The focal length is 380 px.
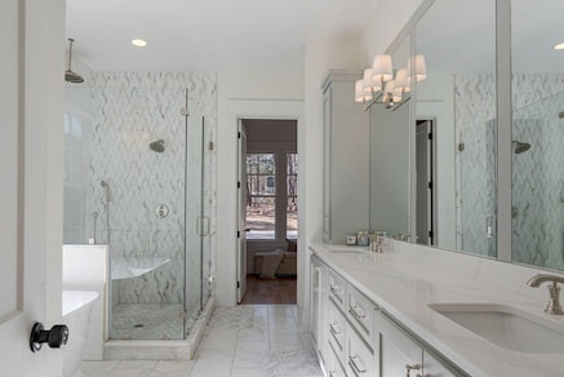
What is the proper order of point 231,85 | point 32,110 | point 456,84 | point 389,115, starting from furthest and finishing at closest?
point 231,85 > point 389,115 > point 456,84 > point 32,110

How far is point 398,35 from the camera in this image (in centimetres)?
268

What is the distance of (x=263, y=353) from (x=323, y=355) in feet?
2.17

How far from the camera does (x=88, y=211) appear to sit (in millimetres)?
3313

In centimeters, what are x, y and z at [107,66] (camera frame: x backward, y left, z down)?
(-442, 201, -140)

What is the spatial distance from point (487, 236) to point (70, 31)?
375cm

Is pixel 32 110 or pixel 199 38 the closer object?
pixel 32 110

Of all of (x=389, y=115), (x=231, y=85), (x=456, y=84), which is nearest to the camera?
(x=456, y=84)

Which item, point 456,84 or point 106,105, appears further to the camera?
point 106,105

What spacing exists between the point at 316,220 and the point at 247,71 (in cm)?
202

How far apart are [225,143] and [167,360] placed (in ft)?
8.10

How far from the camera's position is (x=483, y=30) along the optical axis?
1.69m

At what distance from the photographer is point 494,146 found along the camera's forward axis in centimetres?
157

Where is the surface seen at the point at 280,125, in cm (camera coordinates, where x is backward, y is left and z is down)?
(-692, 3, -111)

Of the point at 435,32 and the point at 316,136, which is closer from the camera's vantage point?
the point at 435,32

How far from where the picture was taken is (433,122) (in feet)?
7.19

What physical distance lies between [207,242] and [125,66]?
2.23 meters

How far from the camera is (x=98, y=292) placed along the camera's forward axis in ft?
9.49

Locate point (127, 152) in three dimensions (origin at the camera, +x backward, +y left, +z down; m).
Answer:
(-3.59, 1.46, -0.33)

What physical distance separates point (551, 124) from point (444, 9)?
41.9 inches

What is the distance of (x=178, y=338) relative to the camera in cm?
300

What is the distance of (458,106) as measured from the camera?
1.90 meters

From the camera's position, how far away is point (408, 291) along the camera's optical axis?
4.63ft
